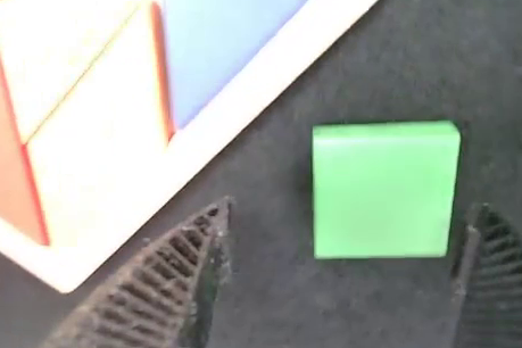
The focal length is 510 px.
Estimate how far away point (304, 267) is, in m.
0.150
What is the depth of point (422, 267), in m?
0.150
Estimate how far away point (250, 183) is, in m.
0.137
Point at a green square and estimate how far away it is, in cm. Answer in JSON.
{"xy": [383, 188], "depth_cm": 12.5}
